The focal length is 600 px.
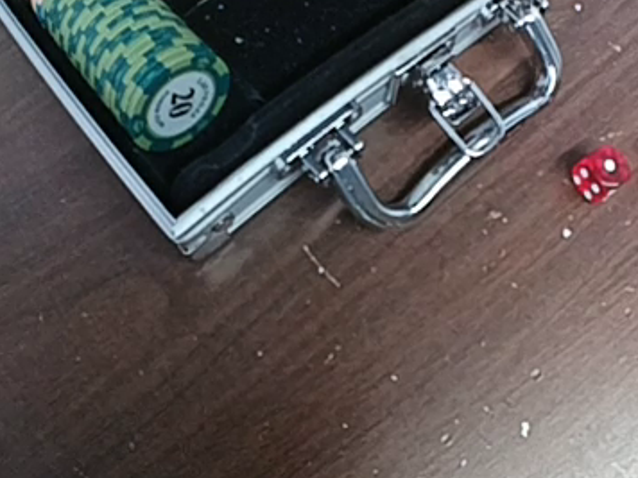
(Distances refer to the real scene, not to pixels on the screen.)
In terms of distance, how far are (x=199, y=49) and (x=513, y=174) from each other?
12.0cm

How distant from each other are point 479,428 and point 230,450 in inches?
3.25

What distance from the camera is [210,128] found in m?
0.203

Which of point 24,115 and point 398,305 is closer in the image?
point 398,305

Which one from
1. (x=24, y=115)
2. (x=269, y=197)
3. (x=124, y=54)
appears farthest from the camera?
(x=24, y=115)

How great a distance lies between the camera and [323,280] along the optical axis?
0.204 m

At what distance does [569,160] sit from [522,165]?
2.0cm

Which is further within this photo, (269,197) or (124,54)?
(269,197)

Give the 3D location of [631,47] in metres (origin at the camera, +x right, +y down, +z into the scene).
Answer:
(0.135, -0.087, 0.231)

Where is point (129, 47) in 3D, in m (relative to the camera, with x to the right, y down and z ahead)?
(-0.062, -0.062, 0.183)

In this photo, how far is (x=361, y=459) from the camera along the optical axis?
0.610 feet

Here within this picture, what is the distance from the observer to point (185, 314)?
0.202 metres

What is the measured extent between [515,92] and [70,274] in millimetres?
182

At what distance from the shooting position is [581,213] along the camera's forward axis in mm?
208

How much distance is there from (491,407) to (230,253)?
0.339 ft

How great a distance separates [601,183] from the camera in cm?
20.2

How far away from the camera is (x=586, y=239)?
8.09 inches

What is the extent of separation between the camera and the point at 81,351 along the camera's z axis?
0.654 feet

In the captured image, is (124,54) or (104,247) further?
(104,247)

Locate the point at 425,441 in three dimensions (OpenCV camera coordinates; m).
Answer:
(0.034, 0.066, 0.187)

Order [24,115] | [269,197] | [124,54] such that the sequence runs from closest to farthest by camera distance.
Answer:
[124,54] → [269,197] → [24,115]

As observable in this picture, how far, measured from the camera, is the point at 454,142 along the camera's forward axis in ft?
0.658

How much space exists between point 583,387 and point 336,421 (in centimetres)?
8.6
